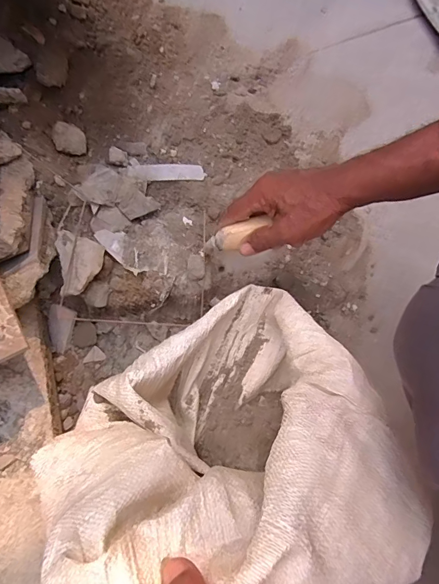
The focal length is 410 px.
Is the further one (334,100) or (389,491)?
(334,100)

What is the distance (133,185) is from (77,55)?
23.3 centimetres

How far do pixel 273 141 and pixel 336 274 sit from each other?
0.22 meters

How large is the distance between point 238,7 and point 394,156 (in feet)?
1.66

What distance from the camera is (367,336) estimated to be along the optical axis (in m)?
0.57

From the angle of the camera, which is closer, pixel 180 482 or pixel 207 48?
pixel 180 482

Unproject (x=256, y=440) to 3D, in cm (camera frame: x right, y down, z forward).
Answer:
(4.5, 18.4, 50.0)

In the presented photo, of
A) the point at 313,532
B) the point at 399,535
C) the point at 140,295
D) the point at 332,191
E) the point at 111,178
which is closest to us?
the point at 313,532

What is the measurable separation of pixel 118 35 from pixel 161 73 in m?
0.09

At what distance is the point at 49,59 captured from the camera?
1.917 feet

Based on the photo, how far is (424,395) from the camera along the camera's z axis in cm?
23.7

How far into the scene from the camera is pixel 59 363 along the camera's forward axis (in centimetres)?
53.1

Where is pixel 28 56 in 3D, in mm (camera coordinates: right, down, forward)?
(-270, -333, 573)

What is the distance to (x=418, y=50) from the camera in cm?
65.7

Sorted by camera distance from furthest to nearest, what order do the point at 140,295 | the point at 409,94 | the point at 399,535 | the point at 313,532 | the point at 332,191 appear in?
the point at 409,94 → the point at 140,295 → the point at 332,191 → the point at 399,535 → the point at 313,532

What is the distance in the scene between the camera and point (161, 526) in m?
0.28

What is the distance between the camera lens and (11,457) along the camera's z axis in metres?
0.41

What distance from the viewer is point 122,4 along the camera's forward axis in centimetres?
67.6

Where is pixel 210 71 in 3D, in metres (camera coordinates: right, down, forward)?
(-0.015, -0.360, 0.659)

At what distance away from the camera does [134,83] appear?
644 millimetres

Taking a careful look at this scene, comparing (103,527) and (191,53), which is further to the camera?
(191,53)

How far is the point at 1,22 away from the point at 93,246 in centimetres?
36.9

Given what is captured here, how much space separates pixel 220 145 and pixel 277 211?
259mm
